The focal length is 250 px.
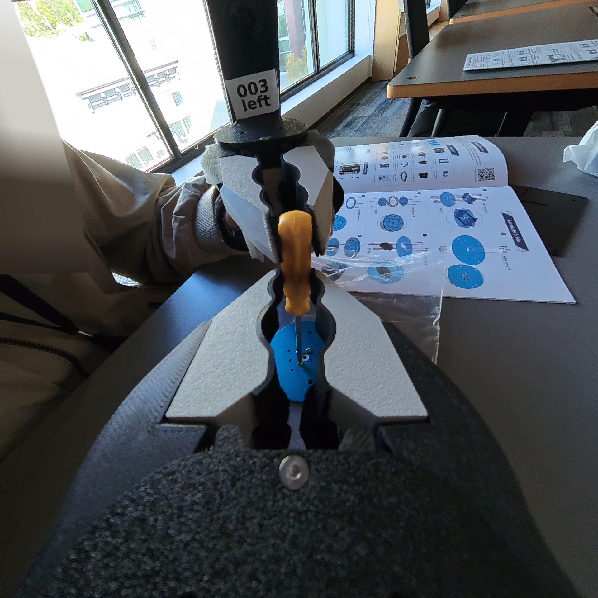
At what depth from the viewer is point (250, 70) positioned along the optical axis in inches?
7.06

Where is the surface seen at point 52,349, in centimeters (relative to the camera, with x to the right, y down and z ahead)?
(-25.6, 5.3, 26.0)

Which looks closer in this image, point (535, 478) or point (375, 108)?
point (535, 478)

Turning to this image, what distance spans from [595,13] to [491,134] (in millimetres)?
545

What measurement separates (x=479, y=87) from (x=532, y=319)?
2.657 feet

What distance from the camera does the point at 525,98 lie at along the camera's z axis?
68.4 centimetres

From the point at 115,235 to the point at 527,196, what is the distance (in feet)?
1.80

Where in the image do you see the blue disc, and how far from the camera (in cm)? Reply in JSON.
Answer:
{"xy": [286, 365], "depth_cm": 23.1}

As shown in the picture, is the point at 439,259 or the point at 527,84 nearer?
the point at 439,259

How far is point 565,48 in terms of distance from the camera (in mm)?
743

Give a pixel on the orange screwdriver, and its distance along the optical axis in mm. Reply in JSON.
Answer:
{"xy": [294, 252], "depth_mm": 124}

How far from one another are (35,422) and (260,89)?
364 mm

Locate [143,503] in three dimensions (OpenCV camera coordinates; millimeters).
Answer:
(-28, 37, 45)

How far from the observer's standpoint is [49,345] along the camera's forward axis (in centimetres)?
26.7

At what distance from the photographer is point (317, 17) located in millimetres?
2910

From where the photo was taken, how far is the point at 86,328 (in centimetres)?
30.8

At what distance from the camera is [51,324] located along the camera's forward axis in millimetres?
272

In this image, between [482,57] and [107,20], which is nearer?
[482,57]

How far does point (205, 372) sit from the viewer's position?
75 mm
